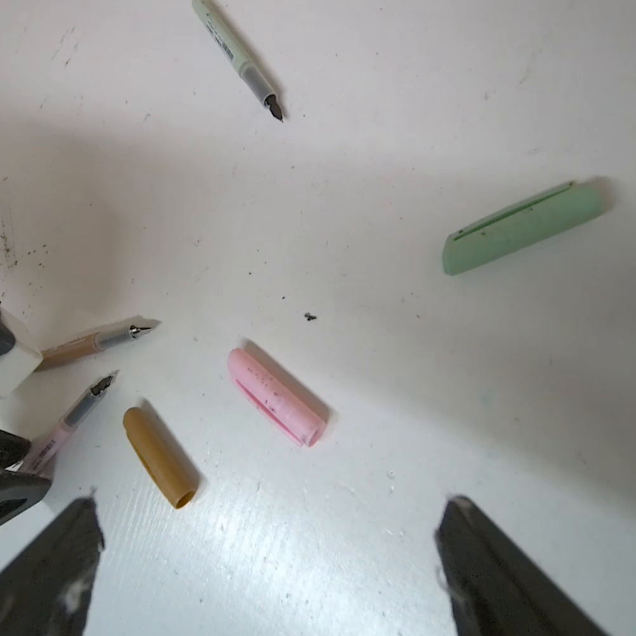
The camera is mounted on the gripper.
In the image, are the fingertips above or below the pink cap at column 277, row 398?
Below.
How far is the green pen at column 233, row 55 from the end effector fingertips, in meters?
~0.252m.
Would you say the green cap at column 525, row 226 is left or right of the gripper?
Right.
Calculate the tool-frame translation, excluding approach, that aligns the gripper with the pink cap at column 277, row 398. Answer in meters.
0.005m right, then 0.046m down.
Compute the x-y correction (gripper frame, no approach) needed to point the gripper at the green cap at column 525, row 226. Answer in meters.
0.103m right, then 0.030m up.
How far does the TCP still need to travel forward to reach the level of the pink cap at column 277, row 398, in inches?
~3.7in.
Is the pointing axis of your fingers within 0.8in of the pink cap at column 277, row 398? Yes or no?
No.
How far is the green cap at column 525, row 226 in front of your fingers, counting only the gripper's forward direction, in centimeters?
~10.1cm.
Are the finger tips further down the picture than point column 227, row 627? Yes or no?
No.
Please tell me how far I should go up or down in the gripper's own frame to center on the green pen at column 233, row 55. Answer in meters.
0.088m up.
